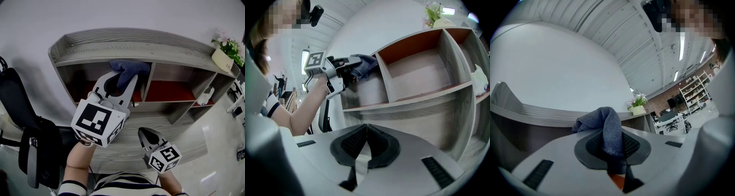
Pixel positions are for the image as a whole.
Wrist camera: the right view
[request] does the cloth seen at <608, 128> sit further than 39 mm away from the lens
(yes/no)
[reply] yes
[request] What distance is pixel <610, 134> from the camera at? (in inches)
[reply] 3.1 in
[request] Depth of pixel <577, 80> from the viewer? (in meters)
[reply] 0.281 m
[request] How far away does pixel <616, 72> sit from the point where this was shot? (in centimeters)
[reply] 79.6 cm
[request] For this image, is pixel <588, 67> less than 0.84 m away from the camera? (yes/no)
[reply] yes
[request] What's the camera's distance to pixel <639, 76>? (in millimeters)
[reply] 2357 mm
